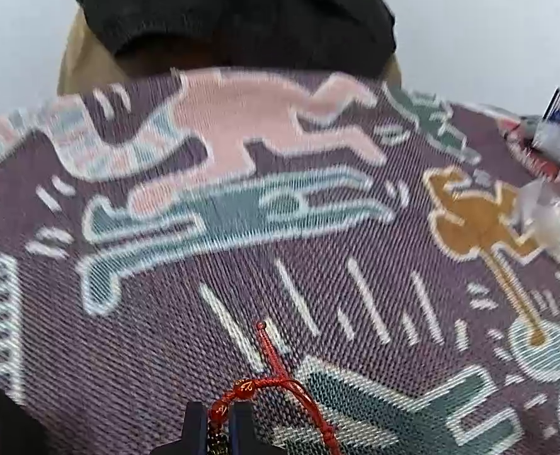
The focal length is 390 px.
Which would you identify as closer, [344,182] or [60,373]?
[60,373]

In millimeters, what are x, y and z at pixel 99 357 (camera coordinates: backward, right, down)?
(-171, -90, 63)

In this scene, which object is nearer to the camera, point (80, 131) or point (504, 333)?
point (504, 333)

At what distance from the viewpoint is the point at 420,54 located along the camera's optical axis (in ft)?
3.51

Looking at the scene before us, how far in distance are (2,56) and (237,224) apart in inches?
58.03

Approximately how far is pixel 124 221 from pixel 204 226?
53mm

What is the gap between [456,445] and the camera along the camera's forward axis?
0.563ft

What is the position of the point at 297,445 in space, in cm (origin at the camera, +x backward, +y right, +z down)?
(-15.9, 1.1, 10.0)

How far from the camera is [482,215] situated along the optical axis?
0.32 m

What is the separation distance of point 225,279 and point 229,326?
0.03 metres

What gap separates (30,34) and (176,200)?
140.2 cm

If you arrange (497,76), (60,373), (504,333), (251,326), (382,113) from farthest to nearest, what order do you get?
1. (497,76)
2. (382,113)
3. (504,333)
4. (251,326)
5. (60,373)

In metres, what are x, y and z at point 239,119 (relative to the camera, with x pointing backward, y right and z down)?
(-0.339, -0.033, -0.098)

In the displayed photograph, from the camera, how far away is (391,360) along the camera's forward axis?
202 mm

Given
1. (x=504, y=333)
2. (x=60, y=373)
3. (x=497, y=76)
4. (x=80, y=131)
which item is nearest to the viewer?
(x=60, y=373)

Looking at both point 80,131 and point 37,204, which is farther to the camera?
point 80,131

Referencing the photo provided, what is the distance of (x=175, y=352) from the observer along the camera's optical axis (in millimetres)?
182

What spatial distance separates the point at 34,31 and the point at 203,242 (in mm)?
1439

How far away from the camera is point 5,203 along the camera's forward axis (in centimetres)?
23.8

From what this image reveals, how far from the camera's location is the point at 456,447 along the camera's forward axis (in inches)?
6.71

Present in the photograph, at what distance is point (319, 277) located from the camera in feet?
0.77

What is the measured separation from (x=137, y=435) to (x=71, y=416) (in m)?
0.03

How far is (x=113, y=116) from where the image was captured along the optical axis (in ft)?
1.00
